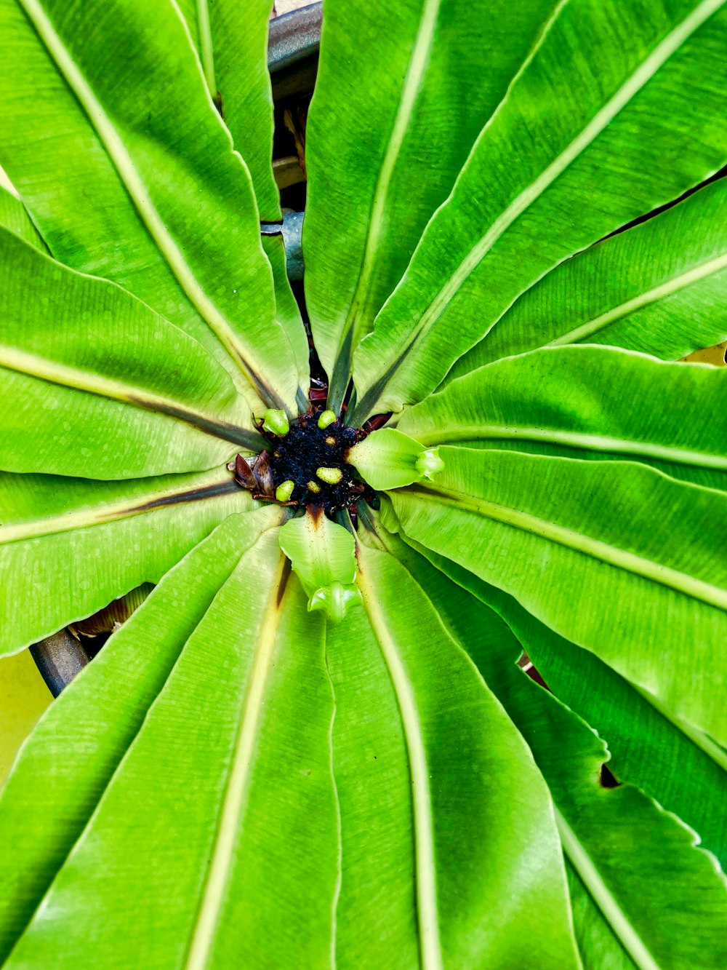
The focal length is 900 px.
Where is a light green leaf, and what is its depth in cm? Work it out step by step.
Location: (323, 562)
Edge pixels: (302, 515), (344, 616)
Apparent size = √((344 - 302)² + (616 - 515)²) = 109 px
True size ≈ 5.6 cm
Distance from the camera = focal length × true size / apparent size = 900 × 5.6 / 109 = 46.2 cm
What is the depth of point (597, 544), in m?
0.413
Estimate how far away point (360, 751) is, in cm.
42.9
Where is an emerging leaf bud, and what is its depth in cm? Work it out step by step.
Location: (394, 460)
Edge pixels: (348, 456), (443, 463)
Apparent size = √((443 - 348)² + (463 - 456)²) = 95 px
True size ≈ 4.9 cm
Distance from the camera = focal length × true size / apparent size = 900 × 4.9 / 95 = 46.4 cm
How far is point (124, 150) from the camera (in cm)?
42.9
